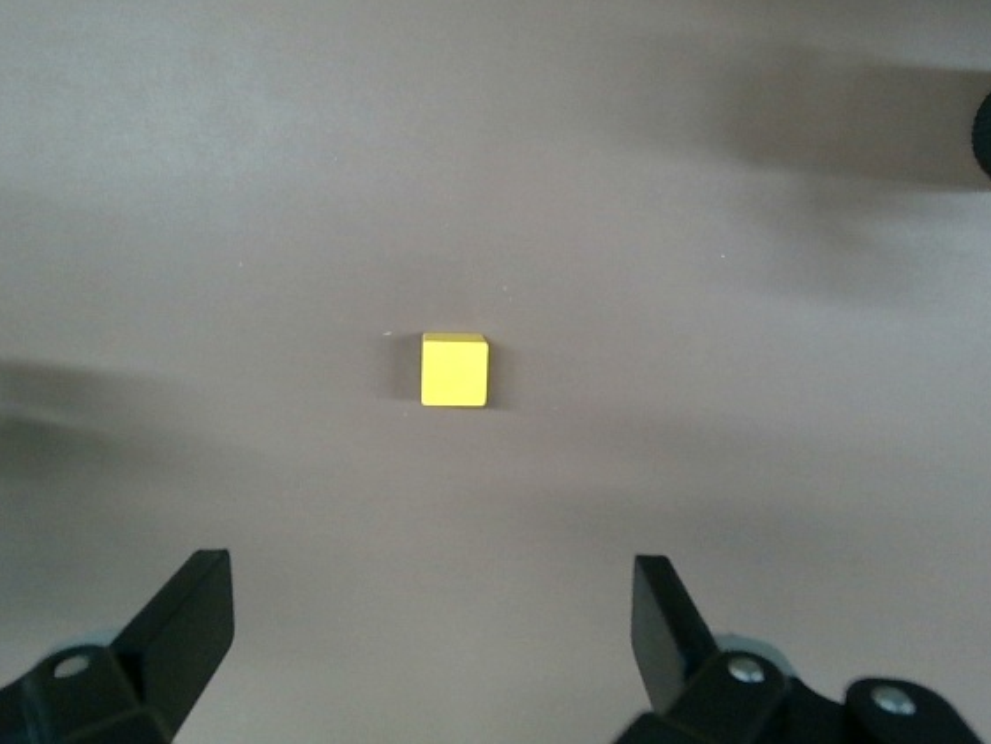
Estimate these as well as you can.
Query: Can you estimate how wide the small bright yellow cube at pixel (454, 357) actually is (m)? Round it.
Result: approximately 0.05 metres
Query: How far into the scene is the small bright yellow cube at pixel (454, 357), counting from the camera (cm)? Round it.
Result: approximately 52 centimetres
